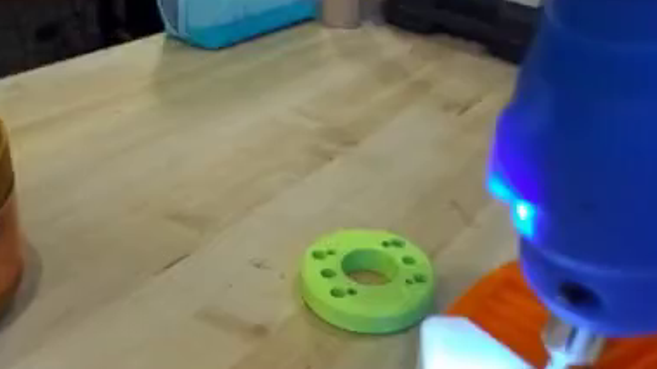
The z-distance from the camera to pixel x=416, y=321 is 39.9 centimetres.
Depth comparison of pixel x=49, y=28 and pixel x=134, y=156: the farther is pixel x=49, y=28.
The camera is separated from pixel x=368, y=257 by 43.5 centimetres.
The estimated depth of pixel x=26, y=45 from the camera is 257.1 centimetres.
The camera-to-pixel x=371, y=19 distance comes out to 92.5 centimetres.
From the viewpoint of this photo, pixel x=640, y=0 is 8.8 centimetres away.
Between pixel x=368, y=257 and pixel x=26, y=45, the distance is 249.4 centimetres.
